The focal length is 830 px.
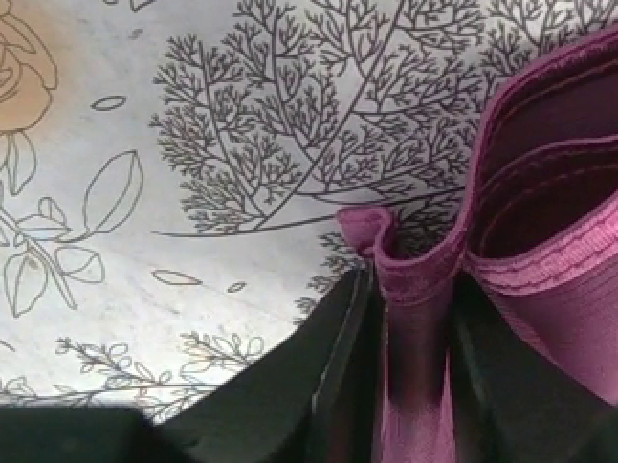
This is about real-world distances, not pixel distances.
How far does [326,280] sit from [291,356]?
5.2cm

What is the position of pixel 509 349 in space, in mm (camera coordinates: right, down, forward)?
(25, 14, 100)

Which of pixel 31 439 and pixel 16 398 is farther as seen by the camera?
pixel 16 398

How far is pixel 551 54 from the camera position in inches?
4.67

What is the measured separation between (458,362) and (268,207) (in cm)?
4.7

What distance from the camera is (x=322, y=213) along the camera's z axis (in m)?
0.144

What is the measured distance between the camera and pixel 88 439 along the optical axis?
36 millimetres

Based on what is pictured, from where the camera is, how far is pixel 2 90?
14.0 centimetres

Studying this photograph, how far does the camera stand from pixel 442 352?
0.444 ft

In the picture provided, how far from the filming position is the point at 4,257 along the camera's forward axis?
0.534ft

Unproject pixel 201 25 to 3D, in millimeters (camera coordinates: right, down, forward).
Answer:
(-16, -31, 127)

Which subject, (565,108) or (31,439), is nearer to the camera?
(31,439)

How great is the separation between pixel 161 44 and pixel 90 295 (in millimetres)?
57

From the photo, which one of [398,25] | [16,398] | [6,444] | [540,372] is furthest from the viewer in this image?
[16,398]

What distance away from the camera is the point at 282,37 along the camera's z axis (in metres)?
0.125

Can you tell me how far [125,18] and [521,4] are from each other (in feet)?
0.196

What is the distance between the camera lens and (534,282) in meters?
0.123

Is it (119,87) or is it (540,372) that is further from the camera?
(119,87)

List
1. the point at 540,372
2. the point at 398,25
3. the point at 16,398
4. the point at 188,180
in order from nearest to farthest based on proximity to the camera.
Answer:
the point at 540,372
the point at 398,25
the point at 188,180
the point at 16,398

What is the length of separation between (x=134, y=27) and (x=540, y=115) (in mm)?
64

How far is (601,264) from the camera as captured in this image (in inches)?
4.71

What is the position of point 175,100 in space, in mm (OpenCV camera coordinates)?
(-21, -21, 135)

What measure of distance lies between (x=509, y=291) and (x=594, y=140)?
2.7 cm
